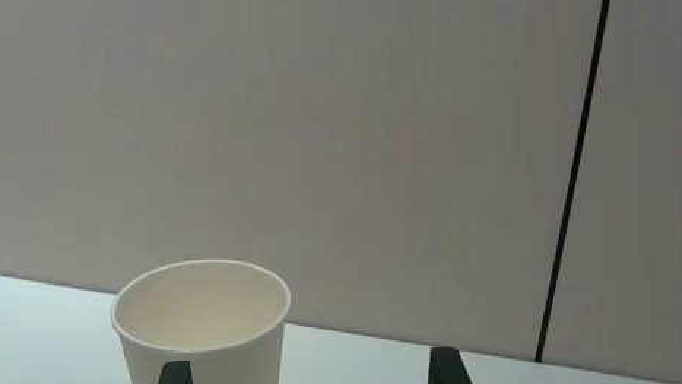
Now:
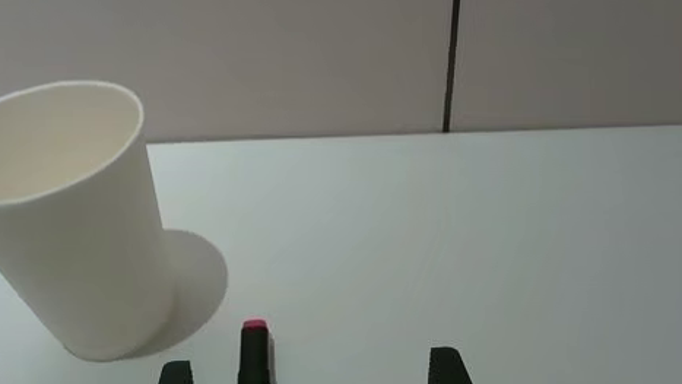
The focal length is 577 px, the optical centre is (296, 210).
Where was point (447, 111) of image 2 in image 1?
[542, 346]
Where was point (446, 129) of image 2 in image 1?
[538, 358]
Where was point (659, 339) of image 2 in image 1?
out of view
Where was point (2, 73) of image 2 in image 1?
[161, 238]
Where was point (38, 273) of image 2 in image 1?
out of view
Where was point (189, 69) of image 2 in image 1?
[315, 264]
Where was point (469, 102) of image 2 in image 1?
[564, 342]
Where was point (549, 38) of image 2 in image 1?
[646, 298]
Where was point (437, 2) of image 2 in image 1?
[543, 249]
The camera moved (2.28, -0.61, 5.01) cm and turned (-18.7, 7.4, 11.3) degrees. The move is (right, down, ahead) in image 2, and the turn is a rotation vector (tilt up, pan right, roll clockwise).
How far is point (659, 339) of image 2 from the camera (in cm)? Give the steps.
Same point in image 1: out of view, so can't triangulate
Depth ~ 25.6 cm
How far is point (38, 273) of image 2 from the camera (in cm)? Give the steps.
Same point in image 1: out of view, so can't triangulate
Depth ~ 22.9 cm
